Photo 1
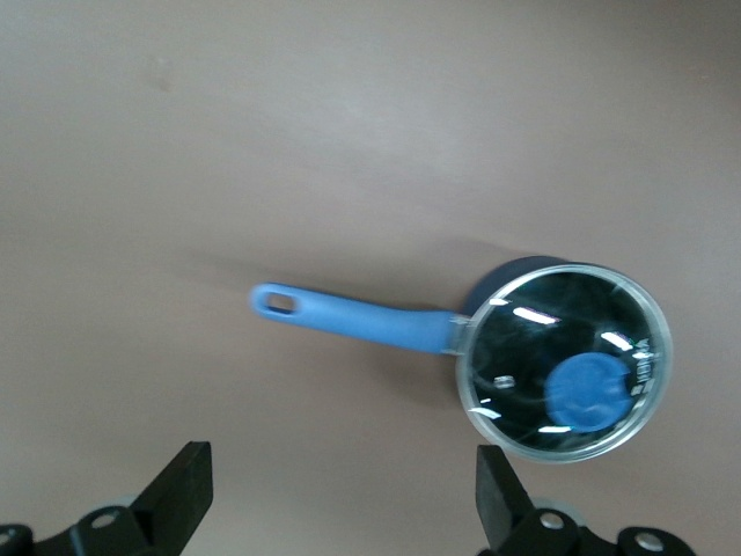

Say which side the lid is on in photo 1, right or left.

Right.

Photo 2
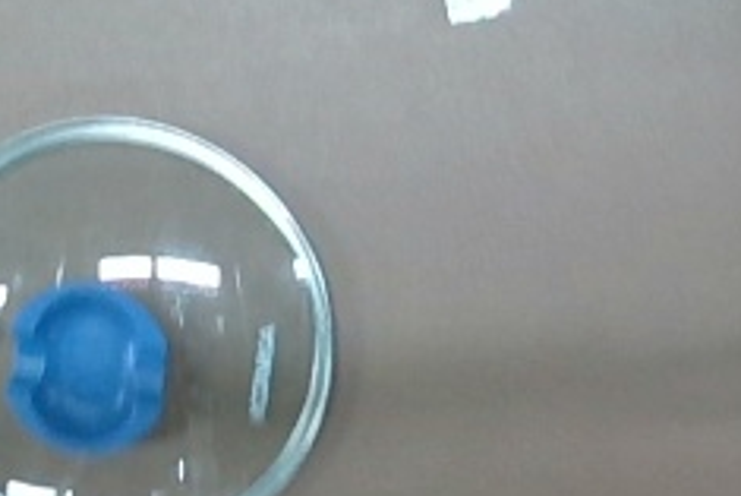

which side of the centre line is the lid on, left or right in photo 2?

Left.

